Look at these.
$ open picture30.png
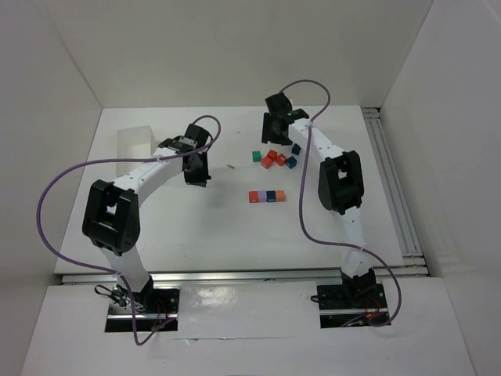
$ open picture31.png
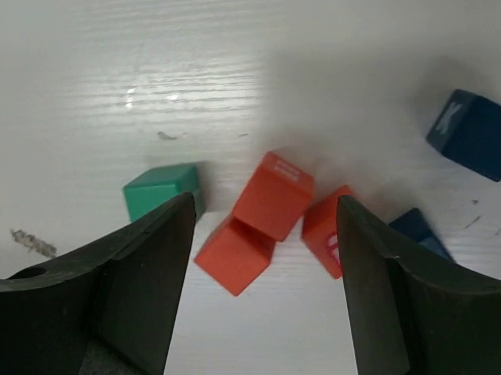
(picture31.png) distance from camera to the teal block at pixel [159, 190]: 193 millimeters.
